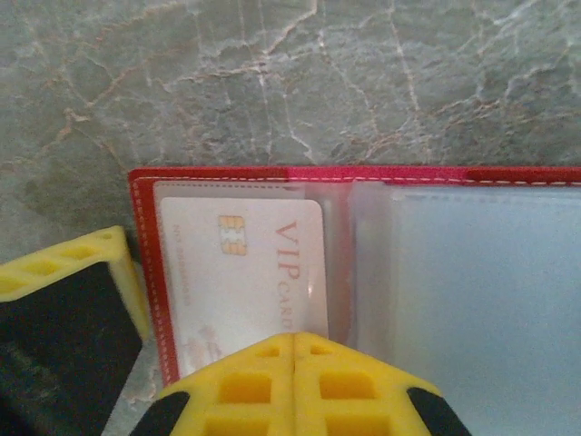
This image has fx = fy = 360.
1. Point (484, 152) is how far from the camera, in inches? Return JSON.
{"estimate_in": 2.9}
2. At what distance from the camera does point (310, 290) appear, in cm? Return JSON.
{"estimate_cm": 9.1}
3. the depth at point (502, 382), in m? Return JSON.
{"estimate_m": 0.075}
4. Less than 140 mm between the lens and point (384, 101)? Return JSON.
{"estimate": true}
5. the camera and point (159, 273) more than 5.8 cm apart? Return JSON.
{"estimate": true}
